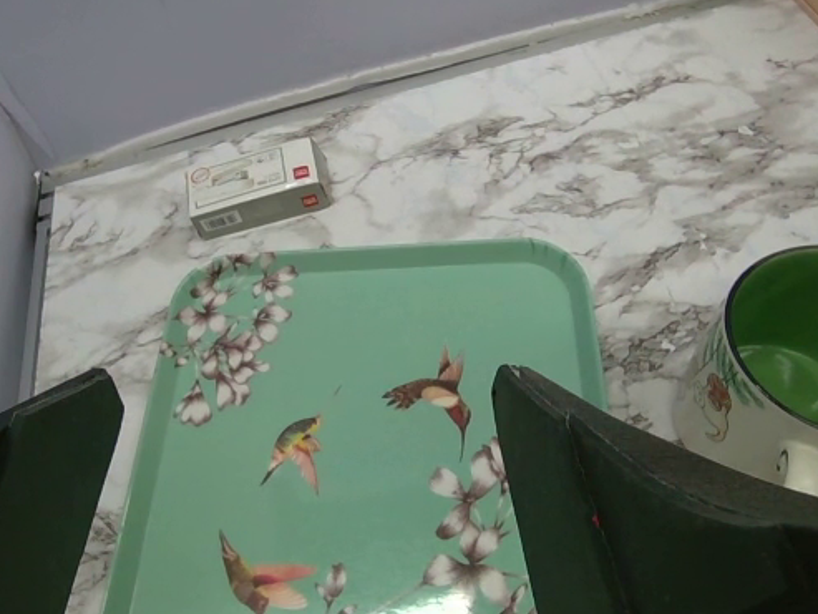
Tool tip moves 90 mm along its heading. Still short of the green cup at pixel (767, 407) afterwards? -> No
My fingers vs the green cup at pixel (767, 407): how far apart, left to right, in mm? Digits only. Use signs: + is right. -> +202
